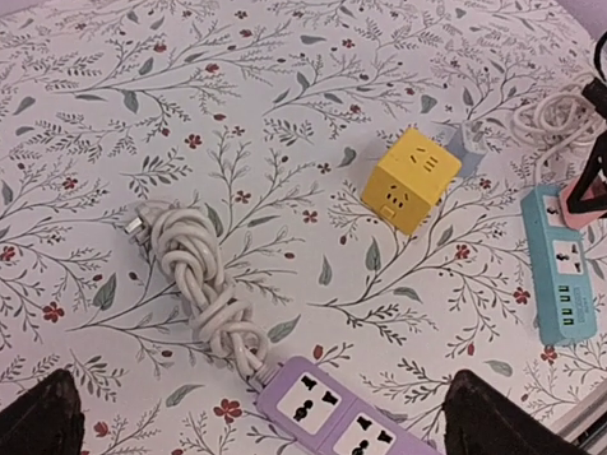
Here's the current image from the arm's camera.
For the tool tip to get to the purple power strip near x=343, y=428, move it 6 centimetres to the right, 18 centimetres down and 10 centimetres forward.
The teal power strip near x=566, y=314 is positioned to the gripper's right.
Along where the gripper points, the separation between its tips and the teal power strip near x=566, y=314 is 17 centimetres.
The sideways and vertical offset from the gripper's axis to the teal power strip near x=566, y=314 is 27 centimetres to the right and 15 centimetres down.
